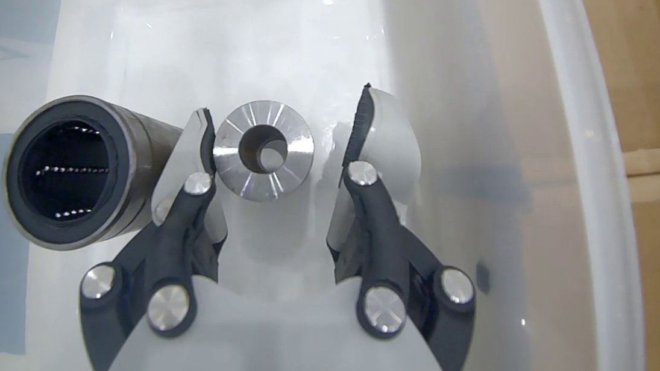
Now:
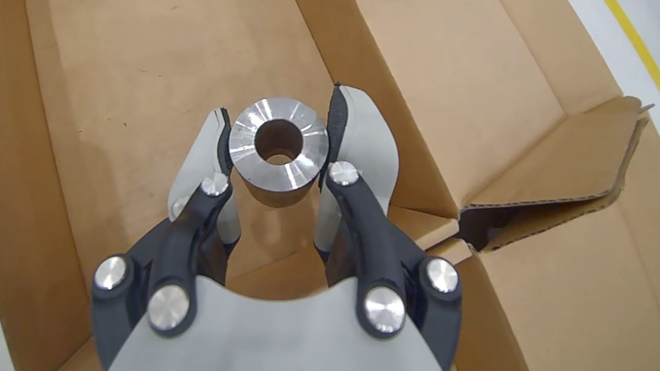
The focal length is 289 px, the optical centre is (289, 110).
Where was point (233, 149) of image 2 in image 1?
moved
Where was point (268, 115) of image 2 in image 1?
moved
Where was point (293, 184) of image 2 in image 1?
moved
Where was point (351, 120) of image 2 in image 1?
moved
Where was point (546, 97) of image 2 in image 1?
out of view
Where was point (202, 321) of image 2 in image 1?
on the gripper
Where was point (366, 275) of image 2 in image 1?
on the gripper
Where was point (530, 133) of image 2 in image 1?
out of view
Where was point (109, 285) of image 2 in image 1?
on the gripper
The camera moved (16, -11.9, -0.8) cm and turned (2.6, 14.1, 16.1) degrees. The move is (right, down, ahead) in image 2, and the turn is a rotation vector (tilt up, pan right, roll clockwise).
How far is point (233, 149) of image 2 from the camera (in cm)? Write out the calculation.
In image 1: it moved, so can't triangulate
Depth by eye ~ 10.7 cm
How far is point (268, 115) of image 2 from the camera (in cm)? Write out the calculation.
In image 1: it moved, so can't triangulate
Depth by eye ~ 11.3 cm
